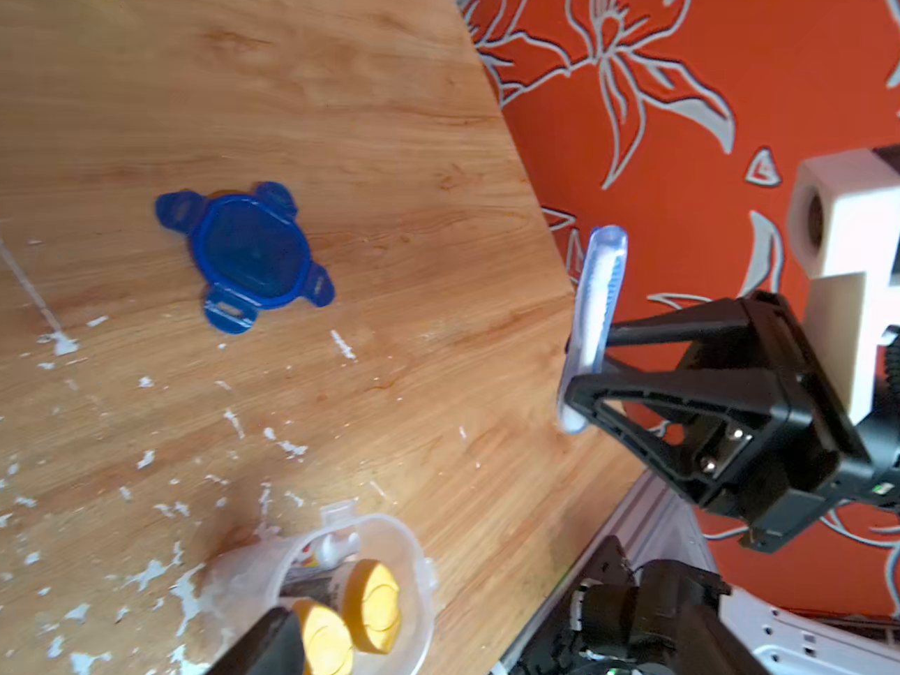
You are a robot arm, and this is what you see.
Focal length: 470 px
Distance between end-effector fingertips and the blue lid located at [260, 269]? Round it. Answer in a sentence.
Distance is 34 centimetres.

